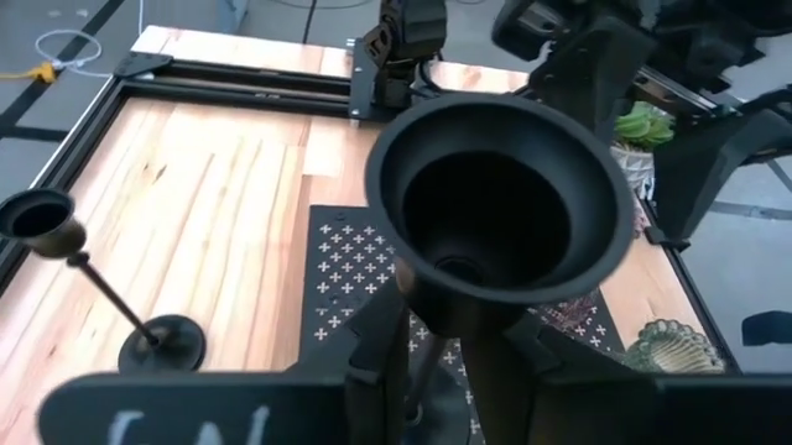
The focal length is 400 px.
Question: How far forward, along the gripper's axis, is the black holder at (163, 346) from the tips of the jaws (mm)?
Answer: Approximately 192 millimeters

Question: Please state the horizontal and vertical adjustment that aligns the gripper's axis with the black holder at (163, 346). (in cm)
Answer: Left 21.5 centimeters; down 16.1 centimeters

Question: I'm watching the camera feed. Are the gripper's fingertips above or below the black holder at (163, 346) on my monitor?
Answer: Above

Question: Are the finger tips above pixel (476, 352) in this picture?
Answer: Yes

